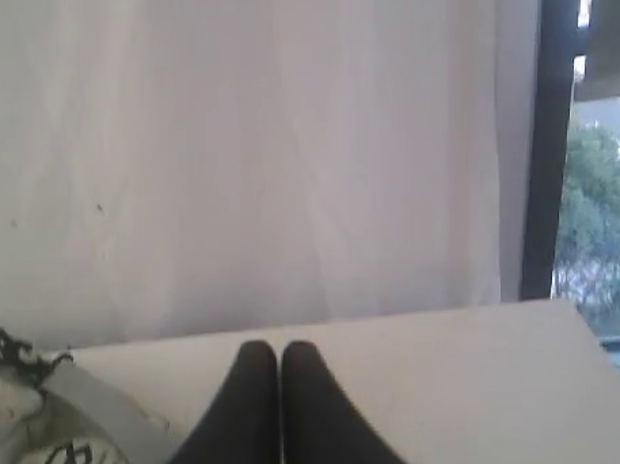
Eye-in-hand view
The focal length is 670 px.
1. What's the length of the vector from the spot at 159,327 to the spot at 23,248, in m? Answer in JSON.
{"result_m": 0.18}
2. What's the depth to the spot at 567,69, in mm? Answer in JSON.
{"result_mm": 816}
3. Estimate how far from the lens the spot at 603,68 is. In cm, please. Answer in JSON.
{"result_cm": 92}
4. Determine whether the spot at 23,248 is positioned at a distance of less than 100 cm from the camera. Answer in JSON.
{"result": true}
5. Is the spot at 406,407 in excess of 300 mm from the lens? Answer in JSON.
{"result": true}
